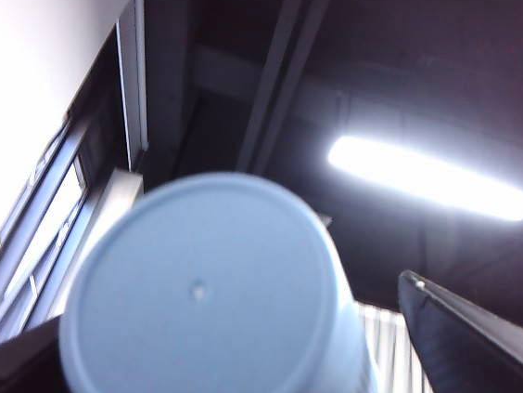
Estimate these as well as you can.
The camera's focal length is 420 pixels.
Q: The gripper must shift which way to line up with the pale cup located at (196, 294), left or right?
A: Left.
